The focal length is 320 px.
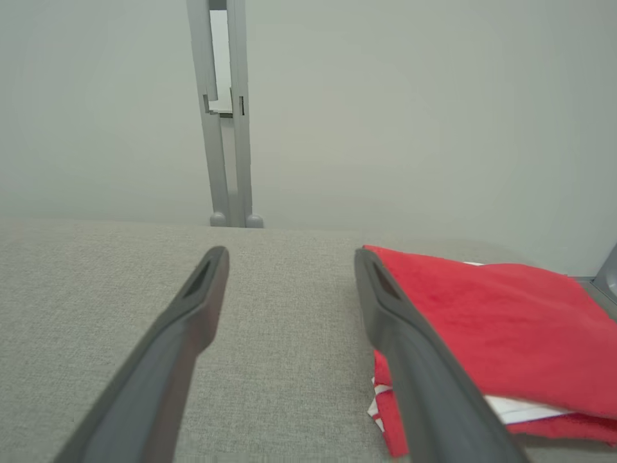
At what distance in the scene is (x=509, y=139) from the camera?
27.11 inches

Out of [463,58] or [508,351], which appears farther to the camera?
[463,58]

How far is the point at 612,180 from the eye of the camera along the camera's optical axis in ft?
2.453

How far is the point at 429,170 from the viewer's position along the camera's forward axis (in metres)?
0.711

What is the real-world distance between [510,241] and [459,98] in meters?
0.388

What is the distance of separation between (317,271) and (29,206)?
800mm

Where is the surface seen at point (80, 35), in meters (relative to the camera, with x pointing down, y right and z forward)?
(-0.373, -0.432, 0.549)

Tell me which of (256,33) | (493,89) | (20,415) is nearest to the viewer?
(20,415)

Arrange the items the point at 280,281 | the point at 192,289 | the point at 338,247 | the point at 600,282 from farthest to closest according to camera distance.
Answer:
the point at 600,282, the point at 338,247, the point at 280,281, the point at 192,289

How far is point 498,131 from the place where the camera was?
2.226ft

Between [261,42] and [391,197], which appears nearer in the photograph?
[261,42]

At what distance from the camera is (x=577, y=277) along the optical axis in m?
0.881

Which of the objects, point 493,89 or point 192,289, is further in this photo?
point 493,89

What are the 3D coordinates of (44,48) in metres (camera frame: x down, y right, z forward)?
(-0.358, -0.514, 0.554)

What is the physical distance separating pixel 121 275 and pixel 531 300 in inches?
15.14

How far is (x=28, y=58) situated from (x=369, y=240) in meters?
0.739

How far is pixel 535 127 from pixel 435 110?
215mm

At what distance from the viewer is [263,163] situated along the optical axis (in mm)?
690

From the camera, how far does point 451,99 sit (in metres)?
0.640

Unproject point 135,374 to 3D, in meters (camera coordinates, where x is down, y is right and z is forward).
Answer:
(0.029, -0.035, 0.061)

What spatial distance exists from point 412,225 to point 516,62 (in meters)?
0.372

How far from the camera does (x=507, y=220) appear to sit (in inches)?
30.90

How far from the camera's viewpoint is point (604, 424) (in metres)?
0.214
